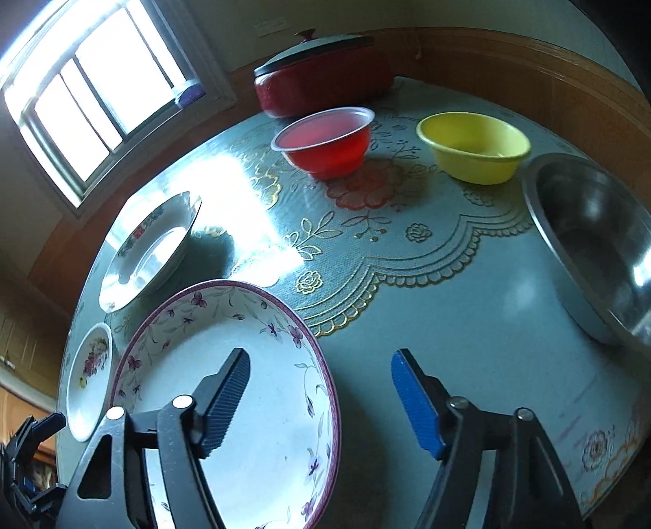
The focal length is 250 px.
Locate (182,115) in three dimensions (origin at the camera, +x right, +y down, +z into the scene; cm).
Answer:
(-73.4, -90.3, 96.9)

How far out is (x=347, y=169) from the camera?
24.5 cm

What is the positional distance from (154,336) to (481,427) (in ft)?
0.78

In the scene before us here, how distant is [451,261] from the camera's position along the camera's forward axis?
0.17 metres

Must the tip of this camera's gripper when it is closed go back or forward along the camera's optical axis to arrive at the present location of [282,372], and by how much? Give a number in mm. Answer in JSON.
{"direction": "forward", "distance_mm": 23}

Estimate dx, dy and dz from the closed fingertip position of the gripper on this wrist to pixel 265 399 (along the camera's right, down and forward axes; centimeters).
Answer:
(-3.6, 3.9, 1.9)

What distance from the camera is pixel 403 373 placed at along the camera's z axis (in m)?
0.10

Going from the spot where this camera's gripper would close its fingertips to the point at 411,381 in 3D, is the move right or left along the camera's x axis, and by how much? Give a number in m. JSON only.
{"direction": "right", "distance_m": 0.034}

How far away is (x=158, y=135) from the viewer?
1.00m

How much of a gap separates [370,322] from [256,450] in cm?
11.3

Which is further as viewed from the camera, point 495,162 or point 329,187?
point 329,187

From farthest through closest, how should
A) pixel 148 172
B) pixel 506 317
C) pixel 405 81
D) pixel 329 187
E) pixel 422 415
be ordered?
1. pixel 148 172
2. pixel 405 81
3. pixel 329 187
4. pixel 506 317
5. pixel 422 415

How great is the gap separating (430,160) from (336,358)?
0.23 meters

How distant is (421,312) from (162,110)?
1584 mm

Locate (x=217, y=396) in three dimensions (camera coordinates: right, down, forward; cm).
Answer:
(-3.6, 3.9, 7.6)

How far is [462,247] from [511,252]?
43 mm

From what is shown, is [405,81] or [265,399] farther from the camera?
[405,81]

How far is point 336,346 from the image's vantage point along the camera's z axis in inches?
6.32

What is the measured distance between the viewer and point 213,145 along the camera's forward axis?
568 millimetres

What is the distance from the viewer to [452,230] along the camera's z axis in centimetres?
18.1

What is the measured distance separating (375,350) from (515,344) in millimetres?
94

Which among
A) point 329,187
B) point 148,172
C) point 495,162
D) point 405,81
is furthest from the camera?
point 148,172

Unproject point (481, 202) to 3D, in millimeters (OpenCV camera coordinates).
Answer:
(149, -75, 187)

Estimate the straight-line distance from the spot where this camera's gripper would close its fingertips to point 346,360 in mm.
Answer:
31

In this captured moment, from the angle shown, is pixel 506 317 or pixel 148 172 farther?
pixel 148 172

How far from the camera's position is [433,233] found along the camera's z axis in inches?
7.28

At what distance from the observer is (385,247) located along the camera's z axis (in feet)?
0.63
